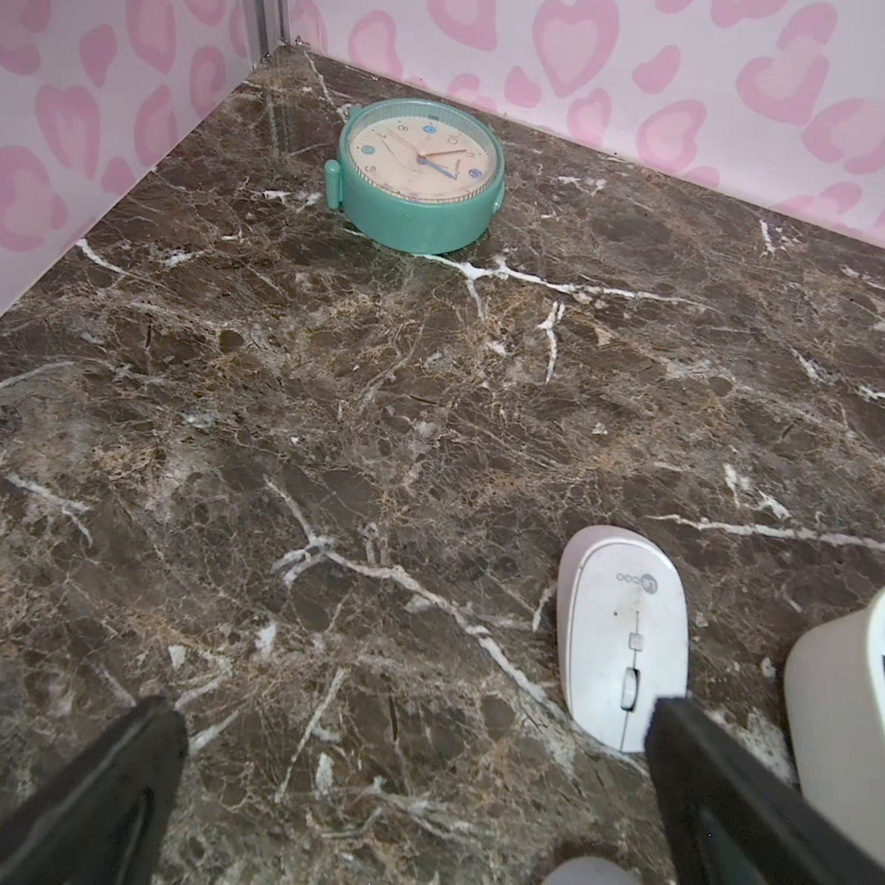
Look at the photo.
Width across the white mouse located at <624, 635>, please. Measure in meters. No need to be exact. 0.06
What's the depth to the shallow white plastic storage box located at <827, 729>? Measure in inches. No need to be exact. 8
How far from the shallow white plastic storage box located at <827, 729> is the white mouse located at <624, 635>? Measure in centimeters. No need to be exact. 9
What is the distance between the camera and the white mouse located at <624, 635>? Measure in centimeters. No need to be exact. 23
